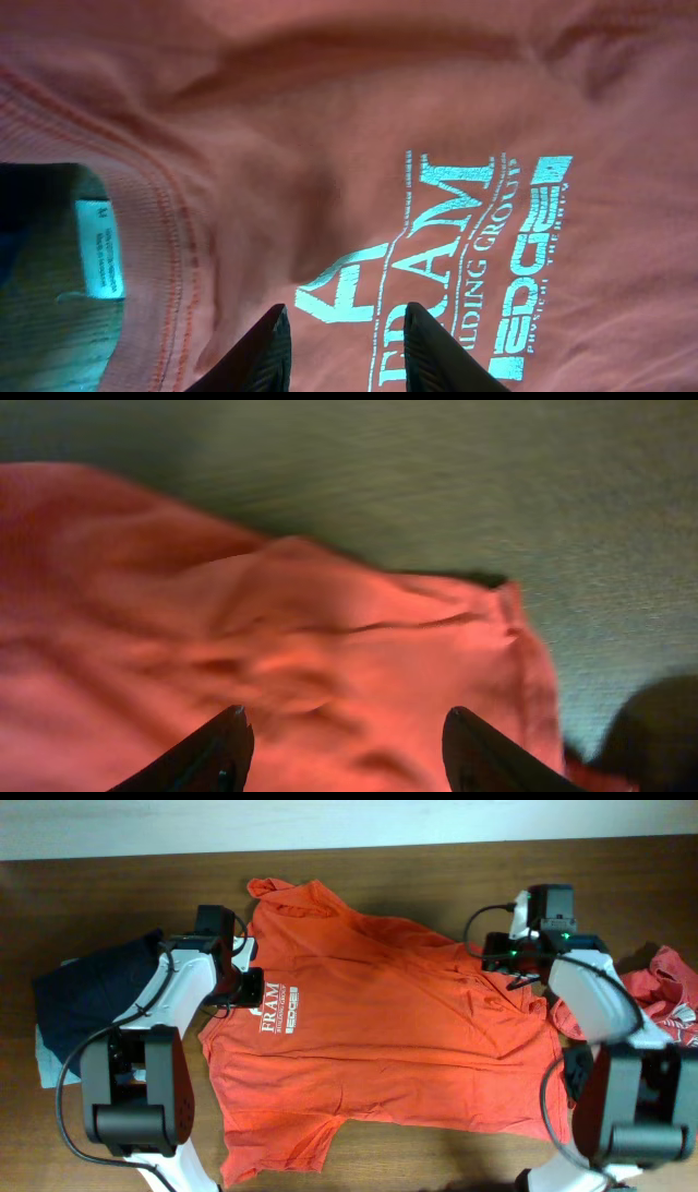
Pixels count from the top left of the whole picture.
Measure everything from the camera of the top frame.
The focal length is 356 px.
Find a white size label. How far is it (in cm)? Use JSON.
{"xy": [98, 251], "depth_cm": 11.1}
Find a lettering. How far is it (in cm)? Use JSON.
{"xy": [458, 239], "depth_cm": 12.7}
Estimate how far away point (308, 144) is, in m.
0.110
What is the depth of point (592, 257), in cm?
13.8
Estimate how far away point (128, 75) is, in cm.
9.7
